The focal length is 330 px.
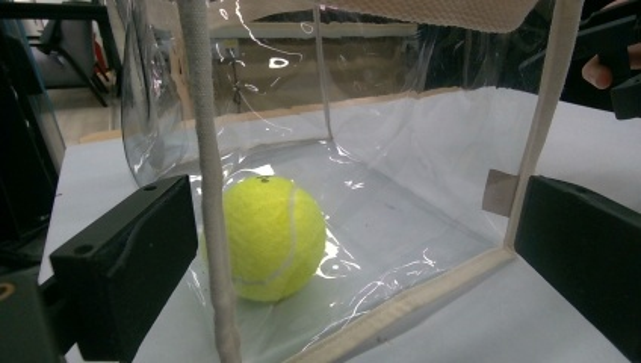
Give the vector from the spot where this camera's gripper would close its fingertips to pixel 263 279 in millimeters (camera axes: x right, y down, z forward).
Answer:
(-39, 49, 59)

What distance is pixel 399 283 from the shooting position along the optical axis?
20.9cm

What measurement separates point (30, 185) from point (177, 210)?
144.2cm

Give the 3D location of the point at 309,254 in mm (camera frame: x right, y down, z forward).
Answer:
(-6, 40, 178)

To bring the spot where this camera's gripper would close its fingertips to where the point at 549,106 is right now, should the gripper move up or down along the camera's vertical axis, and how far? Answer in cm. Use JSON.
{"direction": "up", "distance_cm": 4.6}

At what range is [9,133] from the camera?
1.070 meters

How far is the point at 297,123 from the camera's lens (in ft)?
1.528

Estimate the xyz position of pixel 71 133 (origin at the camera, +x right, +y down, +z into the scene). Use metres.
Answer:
(-1.693, -0.326, 2.214)

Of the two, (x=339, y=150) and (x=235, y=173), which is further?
(x=339, y=150)

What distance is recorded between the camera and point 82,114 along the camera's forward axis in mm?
2586

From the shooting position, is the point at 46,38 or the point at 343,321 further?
the point at 46,38

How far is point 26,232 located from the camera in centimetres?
115.8

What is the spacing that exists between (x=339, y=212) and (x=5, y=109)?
51.85 inches

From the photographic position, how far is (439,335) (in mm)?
174

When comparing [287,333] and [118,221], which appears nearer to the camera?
[118,221]

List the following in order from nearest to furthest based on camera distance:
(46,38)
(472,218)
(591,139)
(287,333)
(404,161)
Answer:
(287,333)
(472,218)
(404,161)
(591,139)
(46,38)

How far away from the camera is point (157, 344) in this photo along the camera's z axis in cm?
17.1

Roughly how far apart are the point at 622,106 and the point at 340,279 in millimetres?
240

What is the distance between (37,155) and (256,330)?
1374mm

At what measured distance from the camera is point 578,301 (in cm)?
6.6

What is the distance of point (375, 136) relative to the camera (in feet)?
1.445

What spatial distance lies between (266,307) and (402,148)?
280 millimetres

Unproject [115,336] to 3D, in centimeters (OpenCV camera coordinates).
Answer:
(-3.8, 2.9, 6.0)

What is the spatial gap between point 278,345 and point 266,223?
0.209 feet

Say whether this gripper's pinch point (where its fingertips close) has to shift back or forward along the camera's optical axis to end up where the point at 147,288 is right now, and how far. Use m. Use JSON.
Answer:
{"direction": "back", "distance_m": 0.043}

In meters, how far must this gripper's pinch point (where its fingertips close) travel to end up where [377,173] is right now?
0.239

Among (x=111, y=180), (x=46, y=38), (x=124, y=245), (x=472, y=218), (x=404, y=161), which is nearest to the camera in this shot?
(x=124, y=245)
